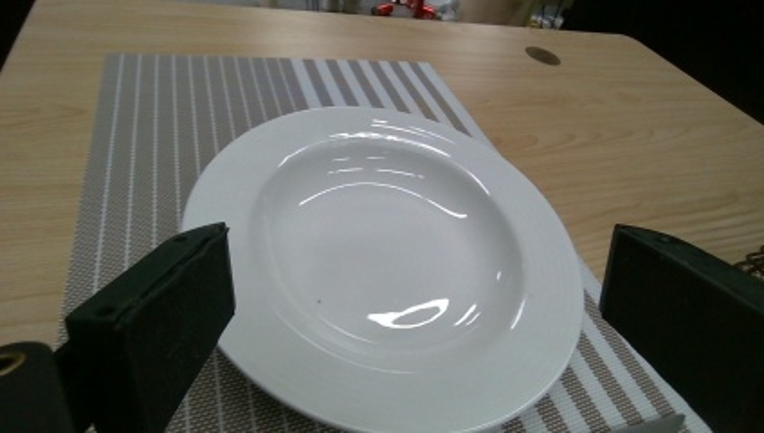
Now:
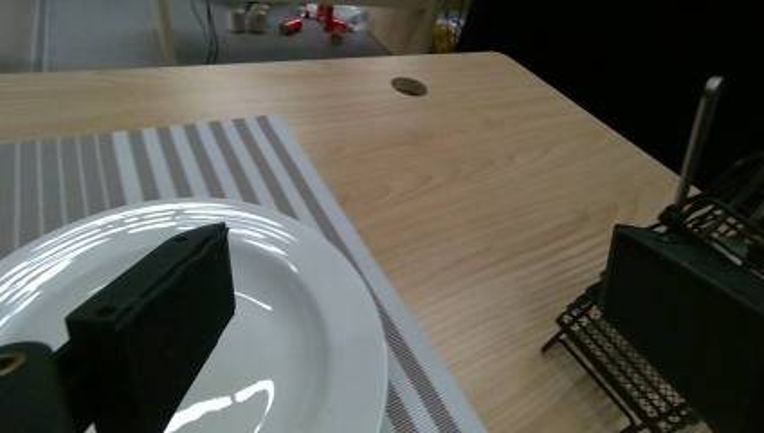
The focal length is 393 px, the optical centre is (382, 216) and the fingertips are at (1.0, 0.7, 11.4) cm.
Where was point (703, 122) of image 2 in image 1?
out of view
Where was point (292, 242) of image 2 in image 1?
[475, 161]
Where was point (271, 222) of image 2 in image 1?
[447, 140]
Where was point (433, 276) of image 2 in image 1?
[586, 219]
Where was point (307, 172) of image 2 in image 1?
[460, 114]
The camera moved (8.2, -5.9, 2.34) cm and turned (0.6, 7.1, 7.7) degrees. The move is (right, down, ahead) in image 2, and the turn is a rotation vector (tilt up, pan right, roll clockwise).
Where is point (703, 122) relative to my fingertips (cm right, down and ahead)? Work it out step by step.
Same point in image 1: out of view, so can't triangulate
Depth: about 15.5 cm
Right of the camera: about 12.9 cm
Down from the camera: about -3.8 cm
Offset = (right, down, depth) - fingertips = (12.9, -3.8, 15.5) - (1.0, 0.7, 11.4) = (11.9, -4.5, 4.1) cm
Would the fingertips close on that exact spot? no
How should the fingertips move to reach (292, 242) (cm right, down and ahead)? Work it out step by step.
Same point in image 1: (475, 161)
Lens distortion: small
Corrected for the turn = (475, 161) rotated by (-0.6, -7.1, -7.7) degrees = (417, 158)
Shift in x = 417 - 292 = 125 px
Pixels from centre = 417 - 382 = 35 px
Depth = (focal length * move right - pixels from centre * move ahead) / shift = (393 * 8.2 - 35 * 2.34) / 125 = (3222.6 - 81.9) / 125 = 3140.7 / 125 = 25.1 cm
Right of the camera = (x - centre x) * depth / focal length = (292 - 382) * 25.1 / 393 = -5.7 cm
Down from the camera = (y - centre y) * depth / focal length = (242 - 216) * 25.1 / 393 = 1.7 cm
Offset = (right, down, depth) - fingertips = (-5.7, 1.7, 25.1) - (1.0, 0.7, 11.4) = (-6.7, 1.0, 13.7) cm
Would the fingertips close on that exact spot? no
